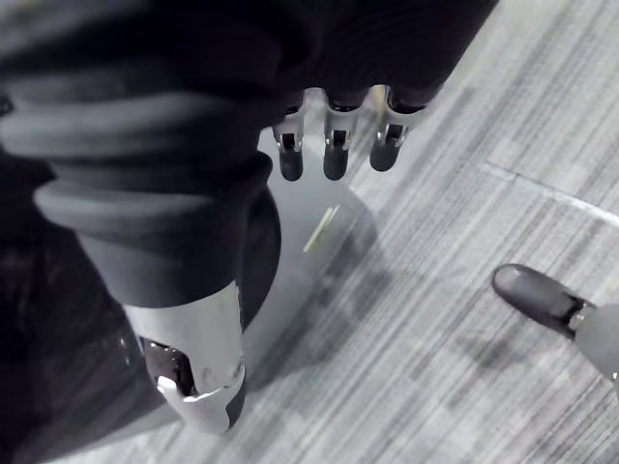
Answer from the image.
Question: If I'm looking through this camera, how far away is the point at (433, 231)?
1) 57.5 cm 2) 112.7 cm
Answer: 1

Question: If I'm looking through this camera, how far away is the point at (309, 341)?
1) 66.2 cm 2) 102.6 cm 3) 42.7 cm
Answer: 1

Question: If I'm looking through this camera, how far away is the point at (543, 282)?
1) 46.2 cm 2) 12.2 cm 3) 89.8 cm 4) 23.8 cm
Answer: 1

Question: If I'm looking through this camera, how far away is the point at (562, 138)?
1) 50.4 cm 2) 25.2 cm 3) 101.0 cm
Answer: 1

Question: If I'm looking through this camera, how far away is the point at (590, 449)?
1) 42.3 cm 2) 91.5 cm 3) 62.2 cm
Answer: 1

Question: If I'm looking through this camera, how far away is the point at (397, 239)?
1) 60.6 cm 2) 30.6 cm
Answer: 1

